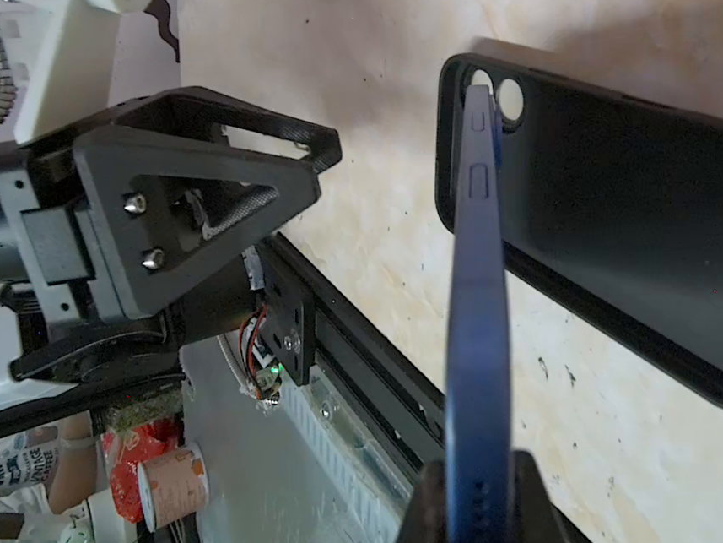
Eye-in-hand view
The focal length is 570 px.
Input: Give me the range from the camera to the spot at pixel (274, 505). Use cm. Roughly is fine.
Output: Roughly 57 centimetres.
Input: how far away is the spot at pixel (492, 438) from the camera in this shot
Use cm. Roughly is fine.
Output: 7 centimetres or so.
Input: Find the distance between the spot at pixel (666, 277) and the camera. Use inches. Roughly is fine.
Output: Estimated at 6 inches.
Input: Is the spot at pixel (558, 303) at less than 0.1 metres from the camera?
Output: no
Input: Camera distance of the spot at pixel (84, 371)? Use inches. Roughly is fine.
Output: Somewhere near 16 inches.
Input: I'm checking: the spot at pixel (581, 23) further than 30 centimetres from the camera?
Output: no
